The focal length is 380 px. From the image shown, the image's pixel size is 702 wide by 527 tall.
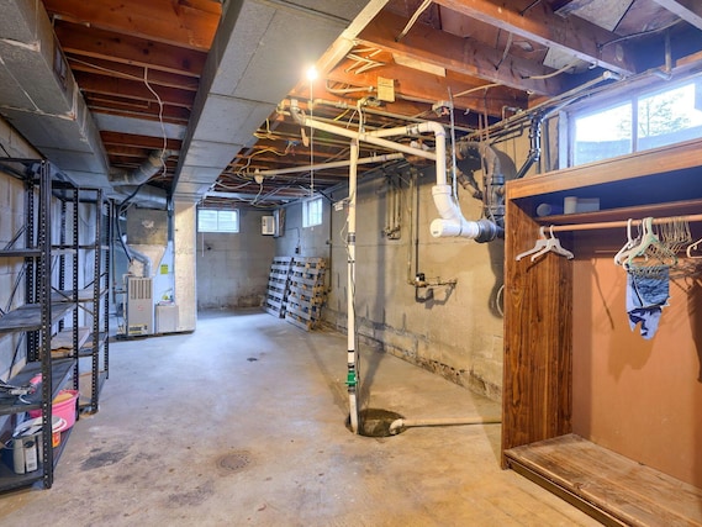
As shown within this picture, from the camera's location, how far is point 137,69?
90.8 inches

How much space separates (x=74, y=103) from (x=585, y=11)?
2.82 meters

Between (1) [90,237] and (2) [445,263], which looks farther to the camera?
(1) [90,237]

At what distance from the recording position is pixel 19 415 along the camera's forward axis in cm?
250

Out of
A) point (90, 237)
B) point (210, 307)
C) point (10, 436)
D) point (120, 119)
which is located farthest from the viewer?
point (210, 307)

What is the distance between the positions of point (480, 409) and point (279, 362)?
7.45 ft

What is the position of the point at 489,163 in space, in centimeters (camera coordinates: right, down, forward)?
(104, -75, 290)

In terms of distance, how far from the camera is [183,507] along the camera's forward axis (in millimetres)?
1887

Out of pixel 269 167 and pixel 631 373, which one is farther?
pixel 269 167

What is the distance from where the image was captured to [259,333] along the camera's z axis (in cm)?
589

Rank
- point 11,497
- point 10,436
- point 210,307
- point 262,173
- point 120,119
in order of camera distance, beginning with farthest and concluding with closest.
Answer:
point 210,307, point 262,173, point 120,119, point 10,436, point 11,497

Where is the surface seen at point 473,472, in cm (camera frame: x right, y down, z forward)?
(70, 120, 221)

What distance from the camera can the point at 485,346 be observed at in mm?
3431

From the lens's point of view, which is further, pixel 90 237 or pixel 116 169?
pixel 90 237

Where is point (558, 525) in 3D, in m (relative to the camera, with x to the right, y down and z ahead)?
(0.95, 1.20, 1.78)

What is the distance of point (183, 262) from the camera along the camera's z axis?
5.83 meters

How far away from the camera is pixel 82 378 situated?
3.73 m

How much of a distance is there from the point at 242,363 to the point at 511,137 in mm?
3543

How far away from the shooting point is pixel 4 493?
1947mm

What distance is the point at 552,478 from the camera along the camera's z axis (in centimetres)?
199

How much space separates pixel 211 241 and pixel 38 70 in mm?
6925

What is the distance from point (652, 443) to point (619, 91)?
2.01 meters

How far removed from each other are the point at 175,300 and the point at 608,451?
551cm
